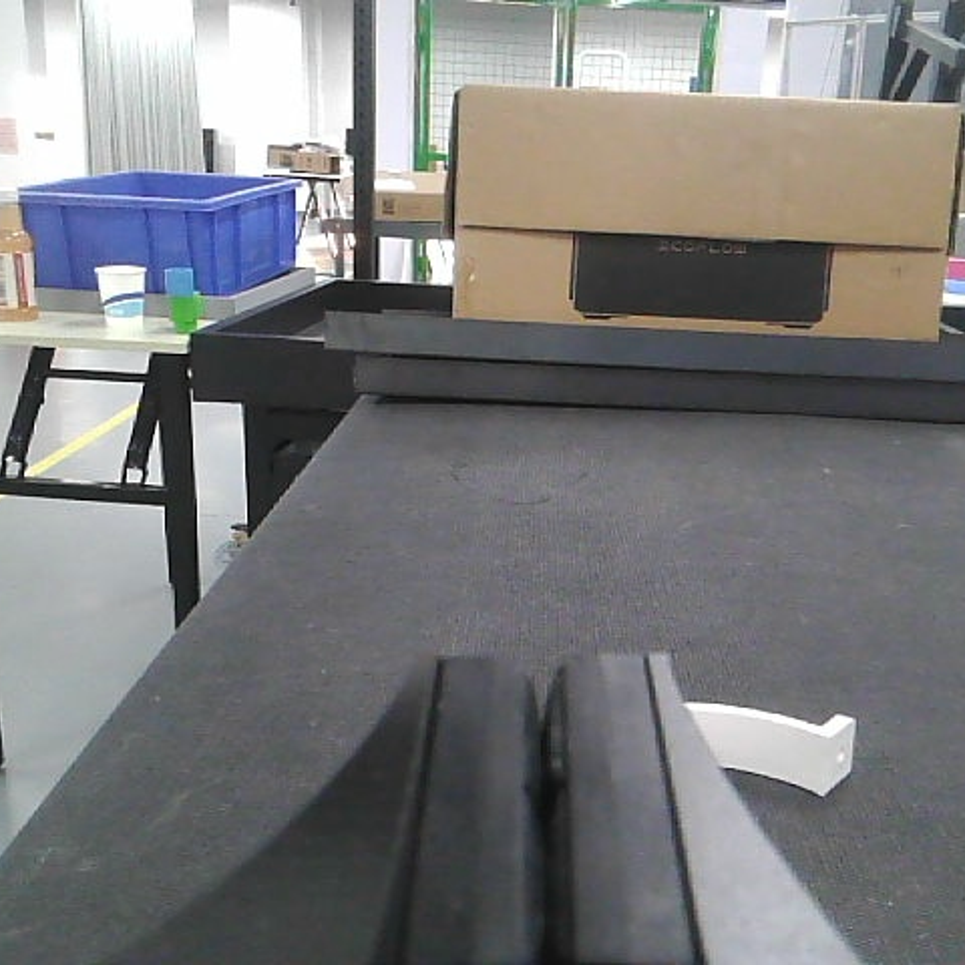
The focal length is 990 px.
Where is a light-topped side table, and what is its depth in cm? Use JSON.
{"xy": [73, 328], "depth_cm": 136.1}
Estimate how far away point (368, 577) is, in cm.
57.0
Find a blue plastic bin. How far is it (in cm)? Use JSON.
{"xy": [155, 228], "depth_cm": 144.3}
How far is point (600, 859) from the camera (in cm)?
7.7
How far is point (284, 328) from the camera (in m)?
1.590
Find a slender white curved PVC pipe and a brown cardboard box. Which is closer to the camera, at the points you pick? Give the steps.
Slender white curved PVC pipe: pixel (773, 740), depth ≈ 40.0 cm
Brown cardboard box: pixel (708, 191), depth ≈ 91.0 cm
Compare the depths: 40.0 < 91.0
Answer: slender white curved PVC pipe
